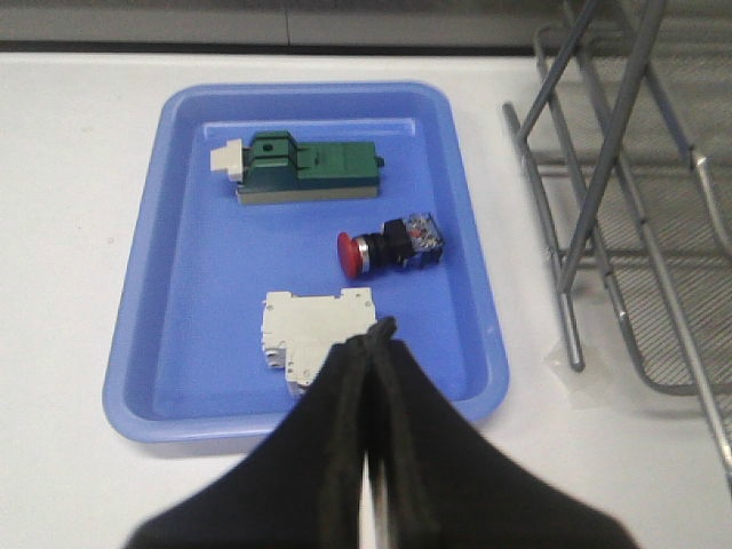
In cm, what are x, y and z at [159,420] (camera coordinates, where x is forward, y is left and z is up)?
(34.7, 12.7, -10.5)

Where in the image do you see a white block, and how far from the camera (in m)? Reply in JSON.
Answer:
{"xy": [316, 337], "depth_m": 0.371}

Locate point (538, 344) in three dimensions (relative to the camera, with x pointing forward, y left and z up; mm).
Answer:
(416, -127, -71)

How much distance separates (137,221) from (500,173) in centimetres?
31.2

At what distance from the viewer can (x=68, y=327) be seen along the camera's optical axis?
41.5 cm

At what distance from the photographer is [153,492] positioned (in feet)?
1.16

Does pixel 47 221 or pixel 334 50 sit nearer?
pixel 47 221

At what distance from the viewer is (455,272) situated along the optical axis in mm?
431

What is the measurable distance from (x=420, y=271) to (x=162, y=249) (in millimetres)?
200

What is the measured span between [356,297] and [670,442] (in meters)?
0.23

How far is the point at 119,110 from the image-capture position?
546mm

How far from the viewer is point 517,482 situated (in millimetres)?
67

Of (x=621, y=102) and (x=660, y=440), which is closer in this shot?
(x=621, y=102)

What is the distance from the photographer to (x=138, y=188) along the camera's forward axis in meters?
0.49

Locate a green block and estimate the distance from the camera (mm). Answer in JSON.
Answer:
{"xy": [308, 173], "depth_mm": 460}

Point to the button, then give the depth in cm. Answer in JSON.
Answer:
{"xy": [389, 246], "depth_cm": 42.6}

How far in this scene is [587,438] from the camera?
0.38 m

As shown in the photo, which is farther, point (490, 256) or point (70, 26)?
point (70, 26)

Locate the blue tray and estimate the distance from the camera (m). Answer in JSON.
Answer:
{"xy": [173, 342], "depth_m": 0.403}

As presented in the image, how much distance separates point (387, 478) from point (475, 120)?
50.5 centimetres

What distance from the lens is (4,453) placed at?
0.36 metres
